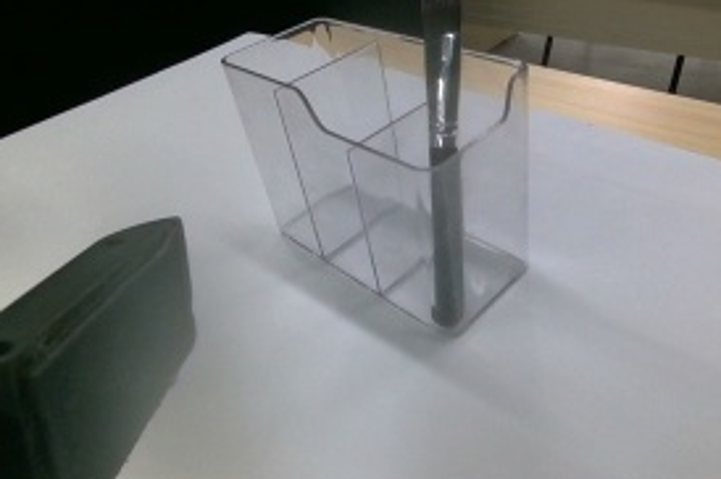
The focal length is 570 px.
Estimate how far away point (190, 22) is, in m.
0.940
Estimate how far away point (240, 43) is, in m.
0.583
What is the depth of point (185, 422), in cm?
22.2
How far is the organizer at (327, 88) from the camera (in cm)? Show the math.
True size ≈ 11.9 cm
Edge pixels: (376, 30), (376, 290)
Size in the image = 290 - 30 = 260 px
Distance = focal length · true size / size in the image = 570 · 11.9 / 260 = 26.1 cm
